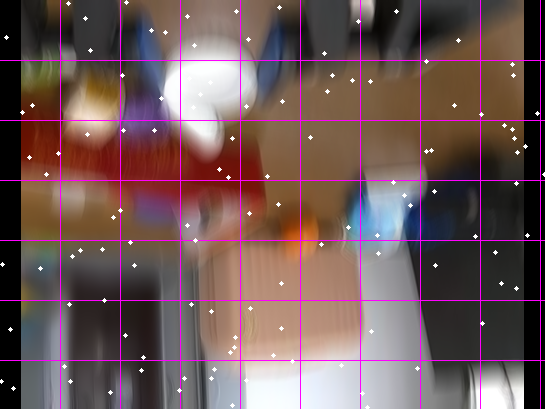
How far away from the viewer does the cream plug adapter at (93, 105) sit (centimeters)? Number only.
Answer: 26.5
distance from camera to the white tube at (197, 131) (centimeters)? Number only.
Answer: 32.6
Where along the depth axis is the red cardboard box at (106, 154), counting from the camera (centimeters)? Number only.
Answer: 32.0
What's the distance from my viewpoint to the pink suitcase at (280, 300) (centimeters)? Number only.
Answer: 66.2
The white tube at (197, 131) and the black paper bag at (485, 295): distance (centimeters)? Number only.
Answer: 46.9
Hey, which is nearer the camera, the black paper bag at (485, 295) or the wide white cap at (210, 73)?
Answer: wide white cap
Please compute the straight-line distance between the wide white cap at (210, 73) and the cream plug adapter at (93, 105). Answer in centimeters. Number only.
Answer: 18.2
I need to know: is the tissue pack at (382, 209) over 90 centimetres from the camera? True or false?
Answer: False.
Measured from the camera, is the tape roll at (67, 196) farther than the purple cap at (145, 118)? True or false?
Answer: True.
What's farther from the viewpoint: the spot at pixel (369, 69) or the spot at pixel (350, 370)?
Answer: spot at pixel (350, 370)
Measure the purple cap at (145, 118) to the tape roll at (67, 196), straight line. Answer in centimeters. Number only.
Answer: 19.6
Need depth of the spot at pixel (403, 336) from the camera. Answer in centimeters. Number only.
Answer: 358.3
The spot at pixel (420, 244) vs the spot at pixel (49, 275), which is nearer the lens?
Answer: spot at pixel (420, 244)
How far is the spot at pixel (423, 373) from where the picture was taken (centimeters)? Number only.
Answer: 357.8
